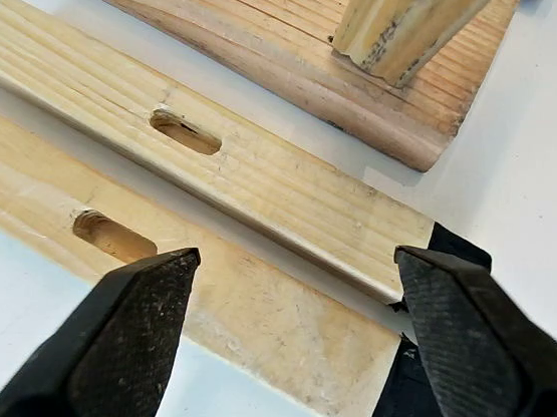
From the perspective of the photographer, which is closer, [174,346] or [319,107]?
[174,346]

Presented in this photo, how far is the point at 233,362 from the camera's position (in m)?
0.104

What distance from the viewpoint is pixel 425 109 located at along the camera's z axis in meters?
0.146

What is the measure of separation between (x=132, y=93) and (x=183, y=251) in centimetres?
9.2

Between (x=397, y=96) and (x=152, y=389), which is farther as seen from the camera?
(x=397, y=96)

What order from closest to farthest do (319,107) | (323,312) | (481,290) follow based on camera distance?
1. (481,290)
2. (323,312)
3. (319,107)

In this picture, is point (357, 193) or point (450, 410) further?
point (357, 193)

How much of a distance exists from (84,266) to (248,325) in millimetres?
67

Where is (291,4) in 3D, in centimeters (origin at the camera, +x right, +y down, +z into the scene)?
(0.7, -10.4, 16.7)

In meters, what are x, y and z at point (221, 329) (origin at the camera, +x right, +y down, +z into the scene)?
(-0.021, 0.044, 0.108)

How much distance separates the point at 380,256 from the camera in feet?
0.399

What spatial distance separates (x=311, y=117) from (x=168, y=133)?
0.075 metres

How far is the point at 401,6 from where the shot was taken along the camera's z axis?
120mm

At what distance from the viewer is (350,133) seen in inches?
6.52

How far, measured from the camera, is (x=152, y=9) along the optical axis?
177 mm

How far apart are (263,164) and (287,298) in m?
0.058

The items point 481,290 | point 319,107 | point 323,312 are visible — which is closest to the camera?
point 481,290

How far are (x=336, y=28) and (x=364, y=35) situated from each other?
0.029 m

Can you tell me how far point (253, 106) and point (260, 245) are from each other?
77 millimetres

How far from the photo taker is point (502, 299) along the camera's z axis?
5.9cm

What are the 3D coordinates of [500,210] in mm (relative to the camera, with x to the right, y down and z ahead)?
(114, 1, 153)

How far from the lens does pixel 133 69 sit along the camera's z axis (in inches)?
5.89

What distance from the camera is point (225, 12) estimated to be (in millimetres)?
161
